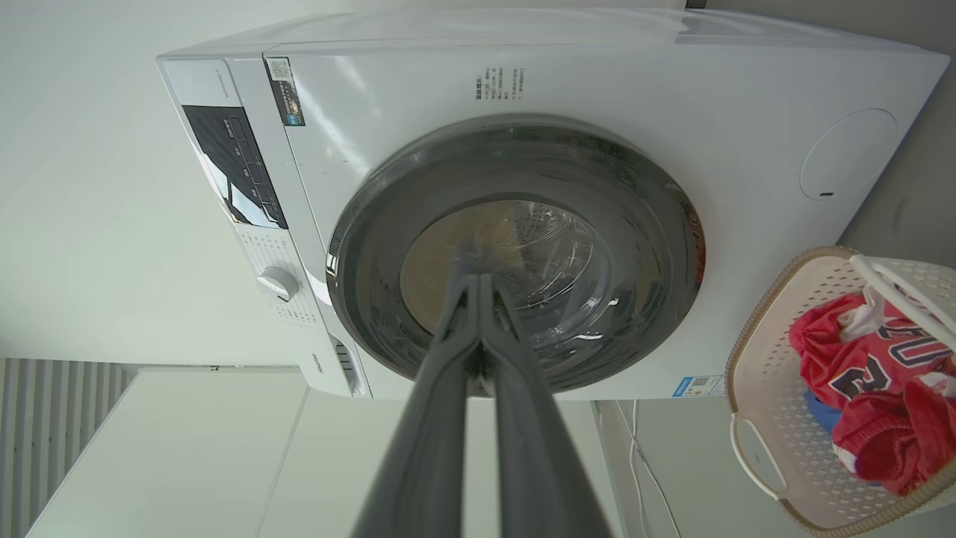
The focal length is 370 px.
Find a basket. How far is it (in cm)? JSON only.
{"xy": [838, 506], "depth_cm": 40.3}
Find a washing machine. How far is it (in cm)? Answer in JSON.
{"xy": [542, 120], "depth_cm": 34.8}
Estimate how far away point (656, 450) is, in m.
1.09
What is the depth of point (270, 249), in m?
0.50
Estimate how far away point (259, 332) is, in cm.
157.5
